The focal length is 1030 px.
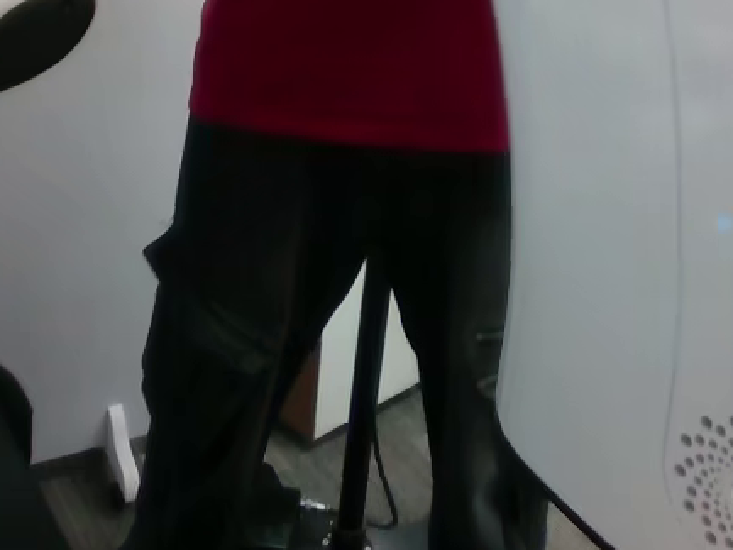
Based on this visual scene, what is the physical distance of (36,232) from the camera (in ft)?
4.599

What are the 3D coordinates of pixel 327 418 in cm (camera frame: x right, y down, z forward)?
(-7.1, 26.2, 188.8)

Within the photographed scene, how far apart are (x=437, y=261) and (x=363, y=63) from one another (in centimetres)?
22.8

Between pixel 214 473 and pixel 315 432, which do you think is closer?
pixel 214 473

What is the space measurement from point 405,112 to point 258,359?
0.300 metres

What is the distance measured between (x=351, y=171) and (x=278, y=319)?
0.556 feet

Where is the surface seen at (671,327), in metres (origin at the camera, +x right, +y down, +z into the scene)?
(0.085, 0.015, 0.299)

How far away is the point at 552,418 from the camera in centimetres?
34.9

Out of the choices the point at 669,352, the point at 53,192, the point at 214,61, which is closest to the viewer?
the point at 669,352

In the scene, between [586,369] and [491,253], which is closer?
[586,369]

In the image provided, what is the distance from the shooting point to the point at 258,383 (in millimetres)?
1054

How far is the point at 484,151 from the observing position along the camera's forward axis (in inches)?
36.65

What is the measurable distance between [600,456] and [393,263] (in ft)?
2.369

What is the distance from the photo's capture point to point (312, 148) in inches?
37.30

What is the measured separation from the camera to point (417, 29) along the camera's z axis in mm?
863

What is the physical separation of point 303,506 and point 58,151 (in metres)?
0.652

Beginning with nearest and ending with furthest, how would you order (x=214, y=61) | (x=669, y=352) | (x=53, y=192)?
(x=669, y=352) → (x=214, y=61) → (x=53, y=192)

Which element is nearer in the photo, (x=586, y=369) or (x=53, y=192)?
(x=586, y=369)

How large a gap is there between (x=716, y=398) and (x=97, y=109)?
1.206m

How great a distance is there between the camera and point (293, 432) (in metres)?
1.917

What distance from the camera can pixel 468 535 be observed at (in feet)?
3.648

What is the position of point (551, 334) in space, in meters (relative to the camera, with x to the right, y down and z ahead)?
(0.060, 0.019, 0.344)

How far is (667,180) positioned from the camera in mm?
292
